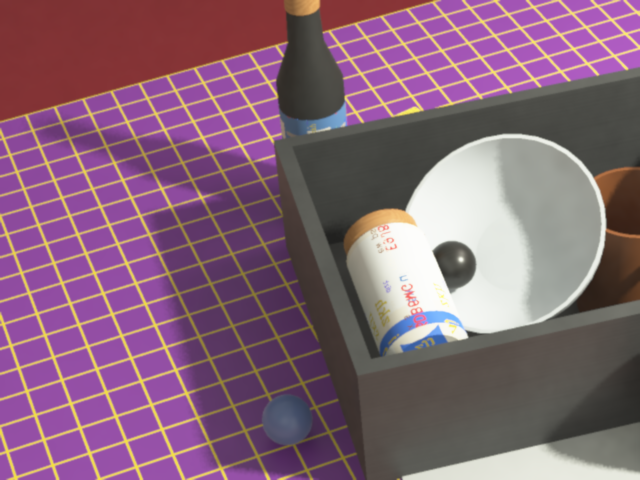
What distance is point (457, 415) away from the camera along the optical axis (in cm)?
123.5

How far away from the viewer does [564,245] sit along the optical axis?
1324mm

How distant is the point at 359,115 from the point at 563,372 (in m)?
0.483

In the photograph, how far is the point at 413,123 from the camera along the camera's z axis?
141.8 cm

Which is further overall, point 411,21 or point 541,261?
point 411,21

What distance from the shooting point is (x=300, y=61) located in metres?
1.413

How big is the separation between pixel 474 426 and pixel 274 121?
19.62 inches

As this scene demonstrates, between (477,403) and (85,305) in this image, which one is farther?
(85,305)

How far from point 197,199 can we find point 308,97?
0.615 ft

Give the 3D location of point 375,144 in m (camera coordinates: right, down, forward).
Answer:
(0.048, -0.083, 1.423)

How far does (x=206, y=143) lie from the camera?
1620 mm

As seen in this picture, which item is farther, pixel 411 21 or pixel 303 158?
pixel 411 21

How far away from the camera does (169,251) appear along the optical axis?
1.497 metres

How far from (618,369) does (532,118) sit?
29.0cm

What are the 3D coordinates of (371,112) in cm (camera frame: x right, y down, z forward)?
(5.2, -12.7, 163.8)

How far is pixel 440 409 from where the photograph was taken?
4.025 ft

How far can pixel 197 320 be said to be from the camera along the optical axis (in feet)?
4.666
